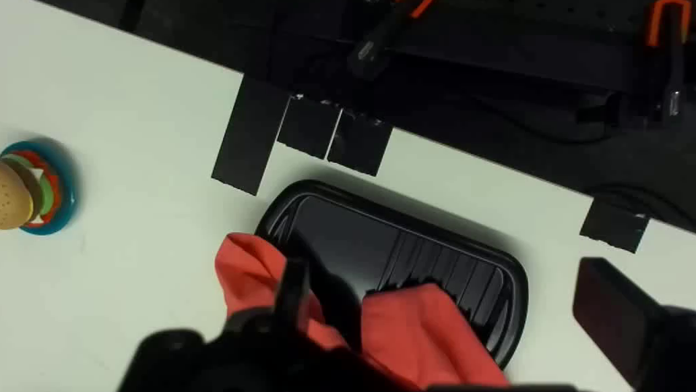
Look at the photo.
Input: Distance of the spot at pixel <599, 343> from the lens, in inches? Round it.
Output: 6
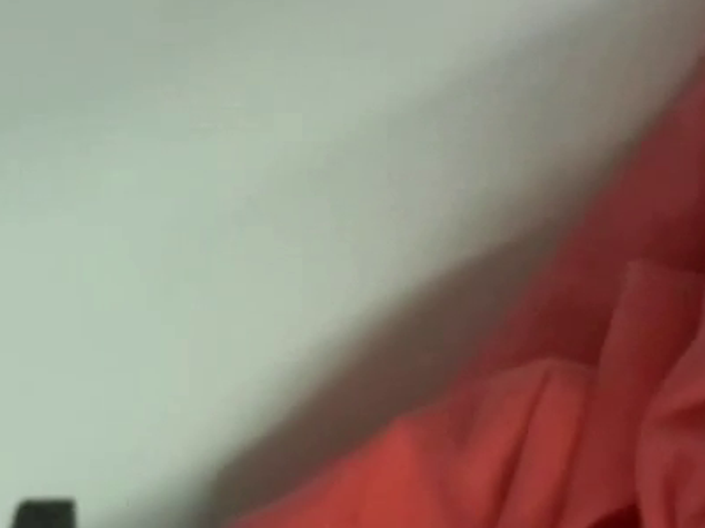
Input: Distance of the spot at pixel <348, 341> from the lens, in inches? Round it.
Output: 11
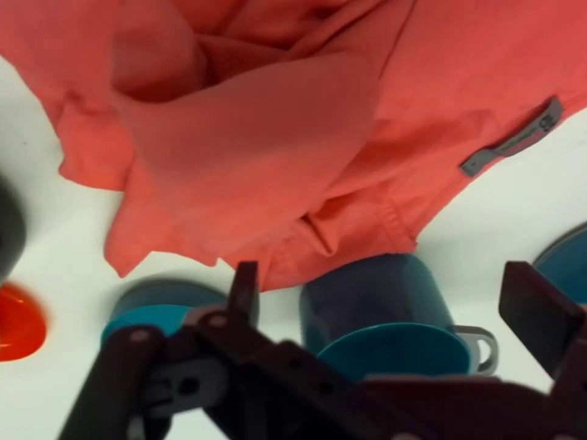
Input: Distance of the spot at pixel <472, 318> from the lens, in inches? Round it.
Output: 16
